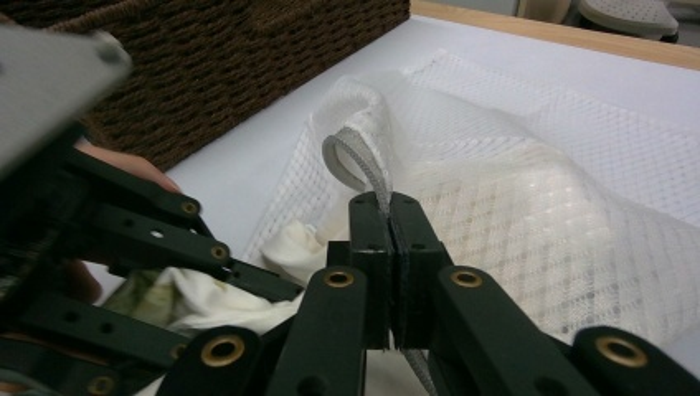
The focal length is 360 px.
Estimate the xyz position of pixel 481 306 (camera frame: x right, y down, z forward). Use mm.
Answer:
(23, 19, 62)

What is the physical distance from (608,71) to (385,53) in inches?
8.35

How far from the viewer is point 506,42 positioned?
0.382 metres

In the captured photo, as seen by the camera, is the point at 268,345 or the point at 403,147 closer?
the point at 268,345

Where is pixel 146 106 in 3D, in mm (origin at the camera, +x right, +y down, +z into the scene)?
(-151, -68, 265)

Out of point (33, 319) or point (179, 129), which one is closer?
point (33, 319)

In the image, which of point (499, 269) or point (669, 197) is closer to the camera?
point (499, 269)

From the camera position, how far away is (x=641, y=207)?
0.207 meters

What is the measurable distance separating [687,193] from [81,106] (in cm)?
30.2

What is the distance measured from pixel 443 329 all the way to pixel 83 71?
0.334ft

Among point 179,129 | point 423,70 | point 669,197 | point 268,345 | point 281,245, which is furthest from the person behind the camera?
point 423,70

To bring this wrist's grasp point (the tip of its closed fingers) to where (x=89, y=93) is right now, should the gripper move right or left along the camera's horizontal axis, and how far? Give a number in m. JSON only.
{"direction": "left", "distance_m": 0.071}

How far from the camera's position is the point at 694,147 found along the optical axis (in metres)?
0.244

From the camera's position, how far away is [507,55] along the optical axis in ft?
1.190

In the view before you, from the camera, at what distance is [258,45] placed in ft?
1.022

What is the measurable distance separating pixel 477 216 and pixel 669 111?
0.208 m

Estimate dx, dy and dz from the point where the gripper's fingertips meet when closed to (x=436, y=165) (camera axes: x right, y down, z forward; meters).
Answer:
(0.049, -0.028, 0.128)

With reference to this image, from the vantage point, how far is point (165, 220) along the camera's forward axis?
5.52 inches

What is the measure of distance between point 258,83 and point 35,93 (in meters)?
0.260

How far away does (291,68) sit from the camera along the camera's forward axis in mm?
347

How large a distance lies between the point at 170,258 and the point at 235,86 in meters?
0.218

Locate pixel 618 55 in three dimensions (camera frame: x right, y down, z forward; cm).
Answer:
(27.3, -14.4, 36.1)

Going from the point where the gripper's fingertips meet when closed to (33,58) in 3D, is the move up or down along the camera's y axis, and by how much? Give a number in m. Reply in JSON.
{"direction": "up", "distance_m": 0.039}

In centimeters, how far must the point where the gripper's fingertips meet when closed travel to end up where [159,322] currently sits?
8.6

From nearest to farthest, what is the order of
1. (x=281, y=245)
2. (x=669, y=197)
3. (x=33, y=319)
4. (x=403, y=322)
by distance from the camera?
(x=403, y=322)
(x=33, y=319)
(x=281, y=245)
(x=669, y=197)

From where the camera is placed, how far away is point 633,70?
0.319m

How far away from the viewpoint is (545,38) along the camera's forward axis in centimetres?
39.7
